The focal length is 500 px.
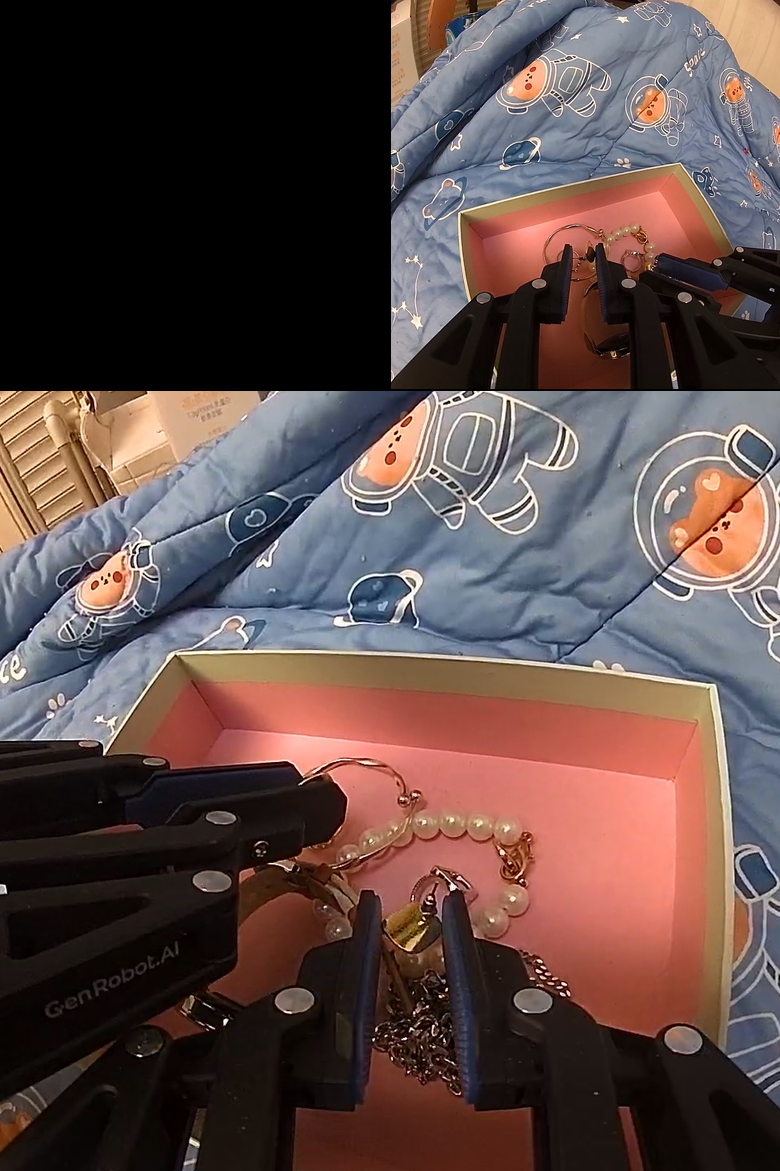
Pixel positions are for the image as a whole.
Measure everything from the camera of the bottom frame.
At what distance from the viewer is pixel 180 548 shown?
0.806 ft

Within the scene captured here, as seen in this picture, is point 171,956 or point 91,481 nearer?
point 171,956

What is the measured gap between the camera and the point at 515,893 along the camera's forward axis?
0.145m

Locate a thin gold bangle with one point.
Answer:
(361, 763)

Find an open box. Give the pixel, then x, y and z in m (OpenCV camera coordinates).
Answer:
(441, 665), at (0.016, -0.036, 0.150)

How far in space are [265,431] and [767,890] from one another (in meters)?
0.307

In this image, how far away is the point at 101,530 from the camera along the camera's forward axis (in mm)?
265

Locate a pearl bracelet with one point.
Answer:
(458, 825)

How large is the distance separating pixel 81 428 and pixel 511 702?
3.947 ft

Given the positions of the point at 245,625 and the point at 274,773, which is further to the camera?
the point at 245,625

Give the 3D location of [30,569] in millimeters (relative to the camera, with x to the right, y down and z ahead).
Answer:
(-248, -142, 250)

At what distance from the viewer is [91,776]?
115 mm

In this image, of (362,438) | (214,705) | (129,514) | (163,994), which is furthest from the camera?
(129,514)

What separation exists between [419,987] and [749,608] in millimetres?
185

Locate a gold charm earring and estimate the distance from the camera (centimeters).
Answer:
(409,926), 14.4 centimeters

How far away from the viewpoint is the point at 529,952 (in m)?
0.138

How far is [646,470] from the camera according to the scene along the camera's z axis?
0.146 meters

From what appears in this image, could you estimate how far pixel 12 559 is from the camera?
248 millimetres

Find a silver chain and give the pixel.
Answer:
[417,1031]

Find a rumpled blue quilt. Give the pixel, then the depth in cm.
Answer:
(773, 739), 15.5 cm

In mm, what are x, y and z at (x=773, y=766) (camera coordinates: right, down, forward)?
(146, -5, 149)

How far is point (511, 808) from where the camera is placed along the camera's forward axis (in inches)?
6.56

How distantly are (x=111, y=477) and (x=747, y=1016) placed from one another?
1.290 m
